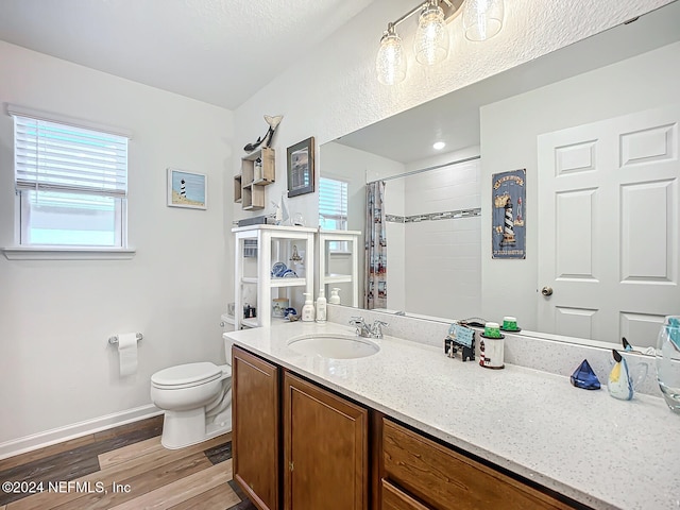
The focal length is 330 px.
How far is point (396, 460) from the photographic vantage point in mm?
838

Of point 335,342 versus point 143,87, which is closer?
point 335,342

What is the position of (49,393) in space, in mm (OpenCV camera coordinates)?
(-1913, 913, 2145)

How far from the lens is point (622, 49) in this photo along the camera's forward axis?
946 mm

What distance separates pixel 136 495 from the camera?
1646mm

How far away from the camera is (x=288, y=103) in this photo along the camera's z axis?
229cm

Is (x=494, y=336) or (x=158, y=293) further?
(x=158, y=293)

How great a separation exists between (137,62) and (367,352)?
241cm

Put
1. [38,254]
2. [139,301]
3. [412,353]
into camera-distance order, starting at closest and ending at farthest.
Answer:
[412,353], [38,254], [139,301]

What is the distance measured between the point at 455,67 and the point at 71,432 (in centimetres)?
312

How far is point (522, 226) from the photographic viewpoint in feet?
3.81

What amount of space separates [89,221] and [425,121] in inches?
92.5

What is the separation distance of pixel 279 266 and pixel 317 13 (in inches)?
57.9

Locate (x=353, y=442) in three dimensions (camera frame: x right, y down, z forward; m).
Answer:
(0.04, 0.55, 0.95)

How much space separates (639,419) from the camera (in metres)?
0.76

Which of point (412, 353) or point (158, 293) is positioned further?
point (158, 293)

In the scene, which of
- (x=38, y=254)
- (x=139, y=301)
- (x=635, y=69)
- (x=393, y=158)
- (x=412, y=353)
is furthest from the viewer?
(x=139, y=301)

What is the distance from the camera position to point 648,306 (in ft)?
2.99

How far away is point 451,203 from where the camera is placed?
1377 millimetres

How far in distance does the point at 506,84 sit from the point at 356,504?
1.47 meters

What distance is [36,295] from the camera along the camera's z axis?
211cm

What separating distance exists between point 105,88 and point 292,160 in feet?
4.84

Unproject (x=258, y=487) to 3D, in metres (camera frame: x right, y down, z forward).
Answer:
(-0.35, 1.00, 1.41)
